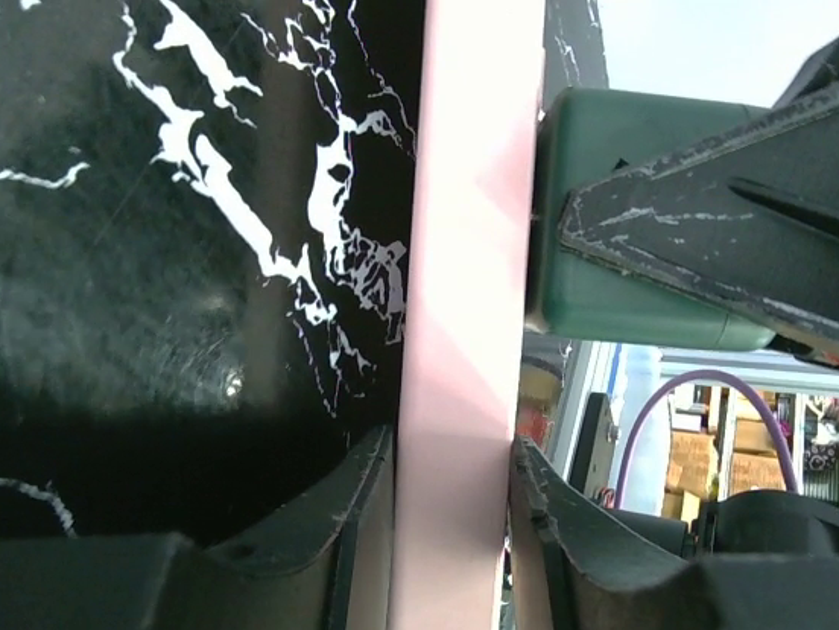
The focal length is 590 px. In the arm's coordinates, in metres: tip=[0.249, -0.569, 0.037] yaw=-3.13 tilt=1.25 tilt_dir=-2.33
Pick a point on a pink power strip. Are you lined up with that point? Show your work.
Pink power strip: at (482, 41)
Spot straight below the gripper: (369, 434)
Error right in the picture ≈ -0.003 m
Error up in the picture ≈ 0.094 m
Picture right, in the arm's axes = (cos(yaw), sin(yaw)) = (cos(-3.13), sin(-3.13)) = (-1.000, -0.012)
Picture up, in the arm's axes = (-sin(yaw), cos(yaw)) = (0.012, -1.000)
Move = error right × picture right + error up × picture up = -0.003 × (-1.000, -0.012) + 0.094 × (0.012, -1.000) = (0.004, -0.094) m
New position = tip + move = (0.249, -0.569) + (0.004, -0.094) = (0.253, -0.663) m
Distance to move = √(0.004² + (-0.094)²) = 0.094 m
Lined up (within 0.02 m)? 0.094 ≥ 0.02, so no
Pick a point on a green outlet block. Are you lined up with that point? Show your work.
Green outlet block: at (595, 127)
Spot straight below the gripper: (369, 434)
Error right in the picture ≈ 0.003 m
Error up in the picture ≈ 0.074 m
Picture right, in the arm's axes = (cos(yaw), sin(yaw)) = (cos(-3.13), sin(-3.13)) = (-1.000, -0.012)
Picture up, in the arm's axes = (-sin(yaw), cos(yaw)) = (0.012, -1.000)
Move = error right × picture right + error up × picture up = 0.003 × (-1.000, -0.012) + 0.074 × (0.012, -1.000) = (-0.002, -0.074) m
New position = tip + move = (0.249, -0.569) + (-0.002, -0.074) = (0.247, -0.643) m
Distance to move = √((-0.002)² + (-0.074)²) = 0.074 m
Lined up (within 0.02 m)? 0.074 ≥ 0.02, so no
